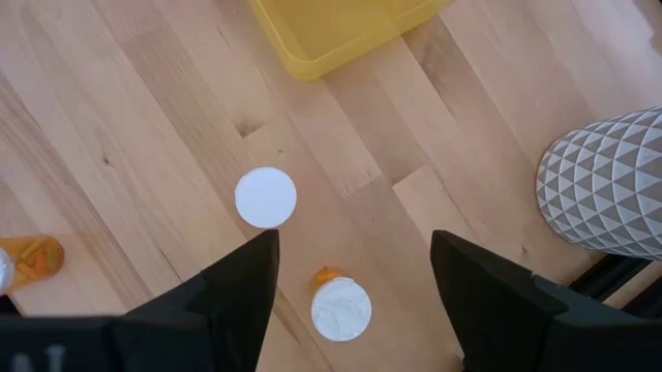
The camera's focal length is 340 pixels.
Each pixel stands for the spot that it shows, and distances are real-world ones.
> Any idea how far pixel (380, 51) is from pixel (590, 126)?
roughly 21.9cm
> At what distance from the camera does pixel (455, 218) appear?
Close to 33.0cm.
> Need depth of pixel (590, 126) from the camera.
Roughly 32.4cm.
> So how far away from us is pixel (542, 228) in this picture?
Around 34.2cm.
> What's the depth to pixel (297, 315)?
It's about 30.4cm away.
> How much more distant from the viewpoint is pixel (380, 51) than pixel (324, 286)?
It's 8.3cm deeper.
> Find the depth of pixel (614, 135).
It's roughly 27.7cm from the lens.
